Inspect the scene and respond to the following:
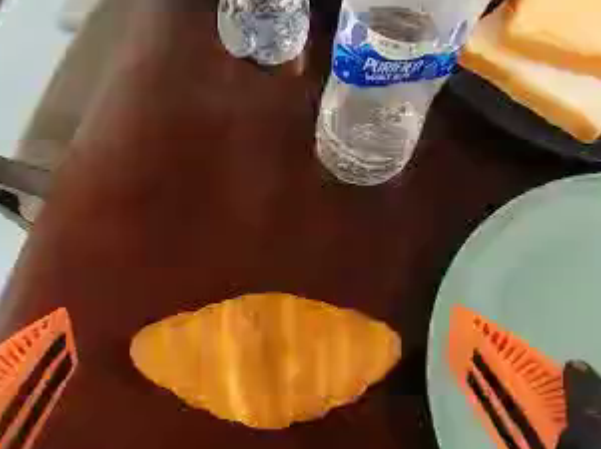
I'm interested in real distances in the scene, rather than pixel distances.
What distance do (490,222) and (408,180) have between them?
58 mm

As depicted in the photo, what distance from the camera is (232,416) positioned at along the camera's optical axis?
232mm

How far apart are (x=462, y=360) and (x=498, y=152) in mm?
197

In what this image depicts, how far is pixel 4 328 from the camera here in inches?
10.53

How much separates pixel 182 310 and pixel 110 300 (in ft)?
0.145

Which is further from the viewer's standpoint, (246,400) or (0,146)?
(0,146)

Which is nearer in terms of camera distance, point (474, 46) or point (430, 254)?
point (430, 254)

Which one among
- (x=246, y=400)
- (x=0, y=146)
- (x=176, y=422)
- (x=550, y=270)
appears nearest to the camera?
(x=246, y=400)

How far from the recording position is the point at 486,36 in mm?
338

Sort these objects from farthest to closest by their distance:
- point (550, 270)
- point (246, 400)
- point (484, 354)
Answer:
point (550, 270), point (246, 400), point (484, 354)

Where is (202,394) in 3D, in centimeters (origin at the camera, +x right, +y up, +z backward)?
(-4.9, -8.4, -23.2)

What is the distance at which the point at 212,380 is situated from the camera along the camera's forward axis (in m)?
0.229

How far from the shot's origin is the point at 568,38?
1.045ft

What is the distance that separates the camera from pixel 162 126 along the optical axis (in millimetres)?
326

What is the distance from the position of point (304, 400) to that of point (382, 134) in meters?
0.146

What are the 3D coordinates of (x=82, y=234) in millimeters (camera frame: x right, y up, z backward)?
(-139, -6, -292)

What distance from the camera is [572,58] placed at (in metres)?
0.322

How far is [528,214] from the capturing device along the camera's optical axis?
29.2cm

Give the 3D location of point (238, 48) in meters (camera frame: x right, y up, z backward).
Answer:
(-0.044, 0.124, -0.331)

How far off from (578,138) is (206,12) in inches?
11.06

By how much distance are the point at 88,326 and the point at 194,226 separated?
0.087 metres

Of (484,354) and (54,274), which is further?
(54,274)

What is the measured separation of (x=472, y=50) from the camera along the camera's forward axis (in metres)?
0.339
